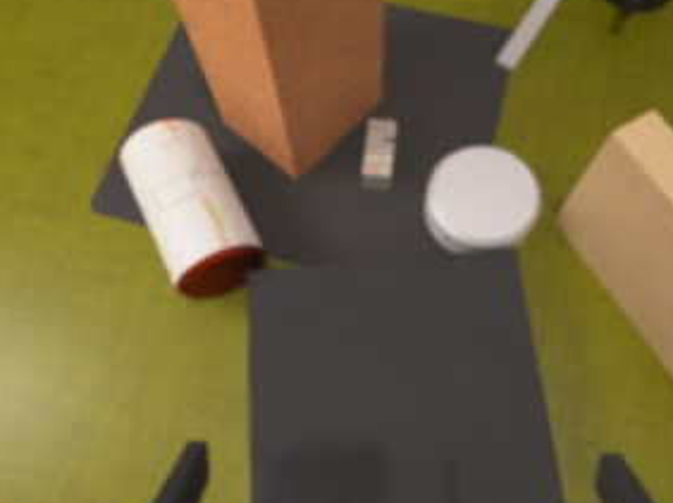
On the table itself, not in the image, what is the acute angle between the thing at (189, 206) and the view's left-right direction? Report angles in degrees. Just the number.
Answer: 64
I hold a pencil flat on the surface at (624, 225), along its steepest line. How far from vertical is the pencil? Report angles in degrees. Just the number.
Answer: 0
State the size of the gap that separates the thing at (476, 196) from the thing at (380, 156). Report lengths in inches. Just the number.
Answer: 1.2
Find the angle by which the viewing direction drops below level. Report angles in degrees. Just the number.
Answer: 67
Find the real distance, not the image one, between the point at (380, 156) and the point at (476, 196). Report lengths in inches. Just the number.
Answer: 3.3
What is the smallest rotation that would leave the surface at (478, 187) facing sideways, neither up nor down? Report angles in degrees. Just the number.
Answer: 90
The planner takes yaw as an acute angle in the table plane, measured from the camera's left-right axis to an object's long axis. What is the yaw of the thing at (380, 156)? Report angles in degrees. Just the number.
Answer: 83
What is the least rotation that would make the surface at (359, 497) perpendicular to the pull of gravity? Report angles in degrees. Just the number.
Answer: 0
